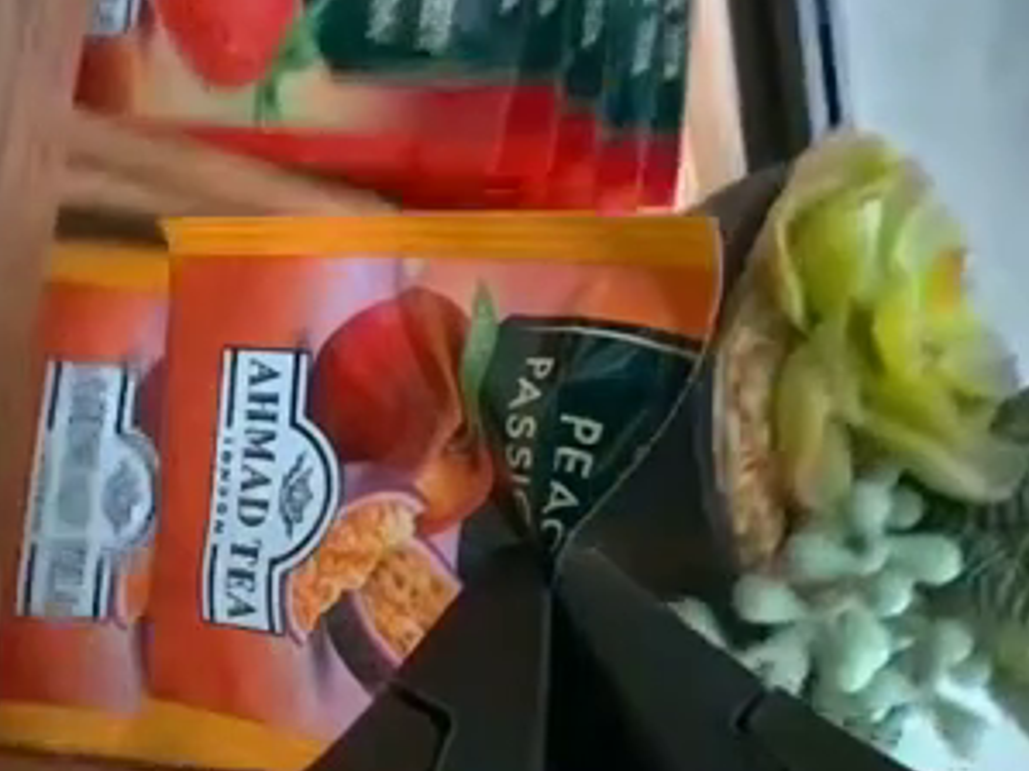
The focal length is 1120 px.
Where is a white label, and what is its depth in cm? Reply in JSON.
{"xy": [273, 500], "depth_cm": 13.1}
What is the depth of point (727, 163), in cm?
27.5
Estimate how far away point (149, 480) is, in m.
0.14
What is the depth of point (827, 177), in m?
0.18
